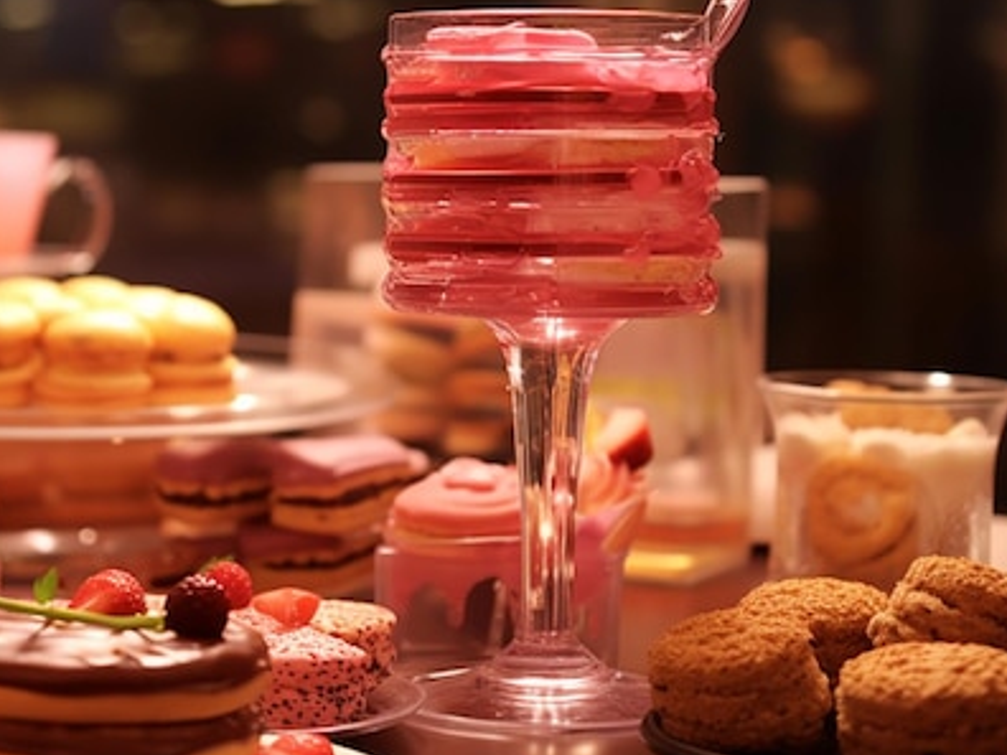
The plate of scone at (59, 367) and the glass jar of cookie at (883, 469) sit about 29.1cm from each other.
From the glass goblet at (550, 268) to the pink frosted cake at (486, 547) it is 13.1cm.
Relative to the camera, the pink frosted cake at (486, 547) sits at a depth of 110.6cm.
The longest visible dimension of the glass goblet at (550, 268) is 20.0cm.
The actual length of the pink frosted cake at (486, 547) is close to 8.0cm.
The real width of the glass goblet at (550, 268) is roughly 9.0cm.
